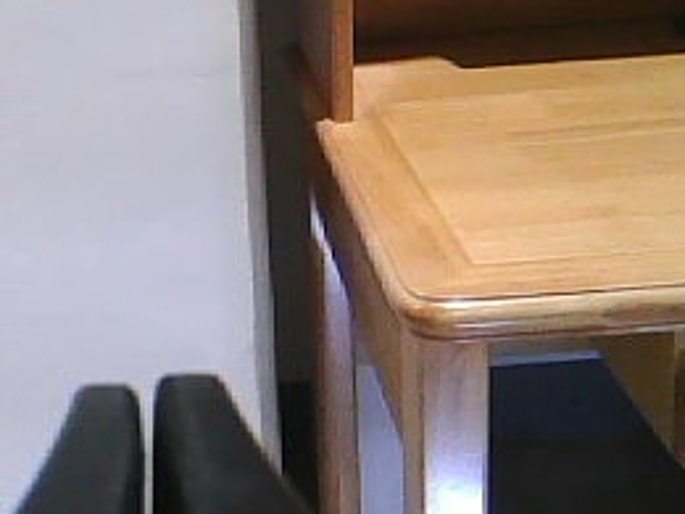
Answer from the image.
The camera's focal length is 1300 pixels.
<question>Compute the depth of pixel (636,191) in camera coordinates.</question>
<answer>About 31.9 inches from the camera.</answer>
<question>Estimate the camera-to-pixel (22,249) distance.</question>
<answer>That's 37.1 inches.</answer>
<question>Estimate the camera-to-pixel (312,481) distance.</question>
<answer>Somewhere near 51.8 inches.</answer>
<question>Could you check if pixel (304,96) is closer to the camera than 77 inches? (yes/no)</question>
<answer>yes</answer>
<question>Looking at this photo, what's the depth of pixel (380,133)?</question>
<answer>The camera is 36.4 inches from pixel (380,133).</answer>
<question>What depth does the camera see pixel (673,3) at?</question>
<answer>It's about 46.0 inches away.</answer>
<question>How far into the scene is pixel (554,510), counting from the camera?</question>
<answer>Close to 69.3 inches.</answer>
